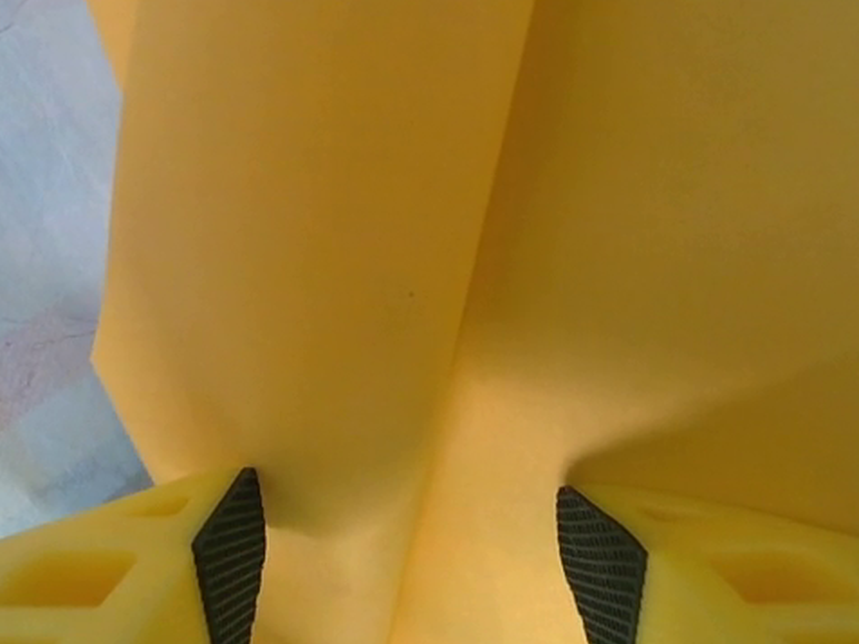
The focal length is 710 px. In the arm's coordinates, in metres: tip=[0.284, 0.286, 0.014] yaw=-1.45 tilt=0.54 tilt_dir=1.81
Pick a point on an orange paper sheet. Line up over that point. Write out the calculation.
Orange paper sheet: pixel (690, 294)
Spot straight below the gripper: (424, 498)
Offset right in the image ≈ 0.027 m
Offset up in the image ≈ 0.037 m
Image right, in the arm's axes = (cos(yaw), sin(yaw)) = (cos(-1.45), sin(-1.45)) = (0.121, -0.993)
Image up, in the arm's axes = (-sin(yaw), cos(yaw)) = (0.993, 0.121)
Move = offset right × image right + offset up × image up = 0.027 × (0.121, -0.993) + 0.037 × (0.993, 0.121) = (0.040, -0.022) m
Goal = tip + move = (0.284, 0.286) + (0.040, -0.022) = (0.324, 0.264) m
Length of the move = √(0.040² + (-0.022)²) = 0.046 m
Lined up before the move (within 0.02 m)? 0.046 ≥ 0.02, so no
